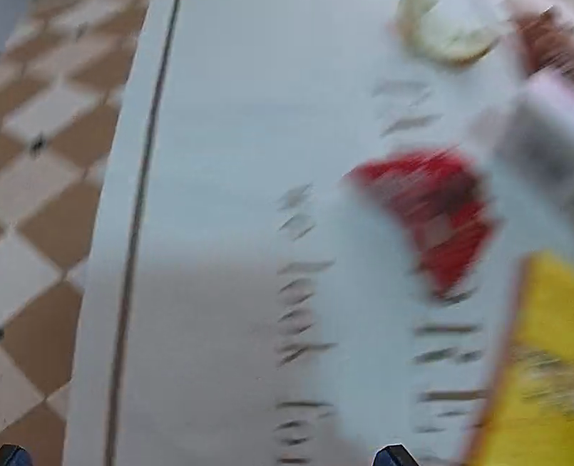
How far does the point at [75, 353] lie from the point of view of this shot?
Roughly 15.9 cm from the viewpoint.
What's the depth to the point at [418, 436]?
The depth is 14.1 cm.
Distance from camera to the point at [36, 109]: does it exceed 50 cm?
Nope
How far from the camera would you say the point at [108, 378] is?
Approximately 15.4 cm.
